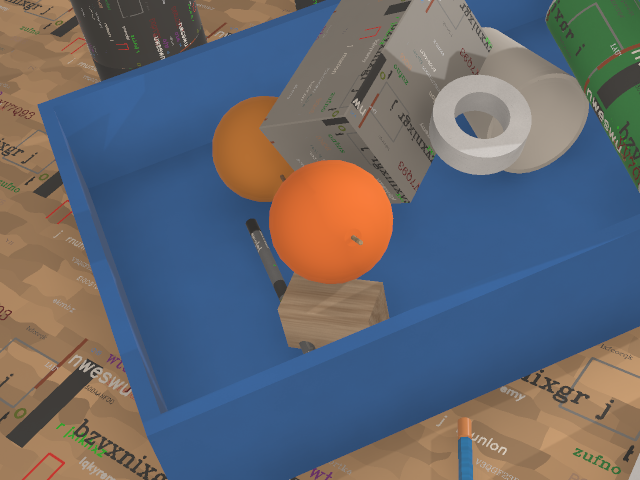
Q: what is distance of the spot at <567, 188> to the camera
A: approx. 25.6 inches
Q: How far away does the block at <330, 310> sit from the point where this was shot?
A: approx. 22.3 inches
Q: Which is at less depth: the spot at <97, 105> or the spot at <325, 238>?
A: the spot at <325, 238>
Q: checking depth order, the spot at <543, 224> or the spot at <339, 171> nearer the camera?
A: the spot at <339, 171>
Q: Tell me the distance from the camera to the box at <376, 88>.
A: approx. 22.8 inches
Q: From where this photo was taken, how far away is the spot at <92, 415>?
A: approx. 23.1 inches
Q: Give the depth of the spot at <149, 136> relative to the camera.
A: approx. 28.6 inches
Q: The block at <330, 310> from the box at <376, 88>, distance?
A: approx. 5.0 inches
